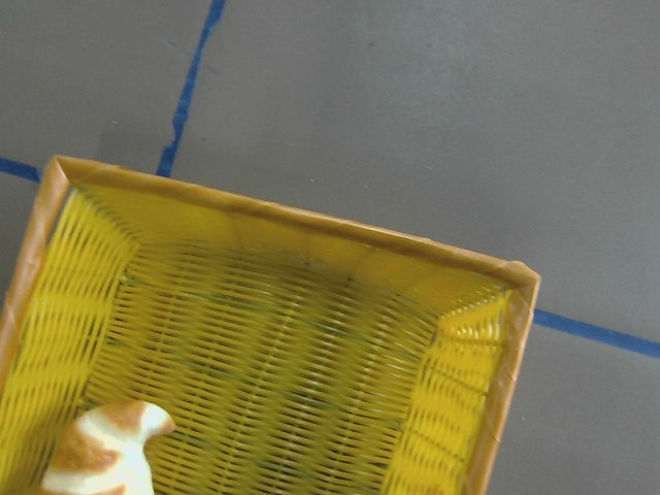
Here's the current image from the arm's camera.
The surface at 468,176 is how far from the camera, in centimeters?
~33.7cm
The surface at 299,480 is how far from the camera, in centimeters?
~31.8cm
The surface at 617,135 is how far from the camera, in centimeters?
~33.6cm
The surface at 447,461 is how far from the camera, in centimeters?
~28.4cm
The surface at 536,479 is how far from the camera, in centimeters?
~32.2cm
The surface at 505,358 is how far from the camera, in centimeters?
~26.7cm
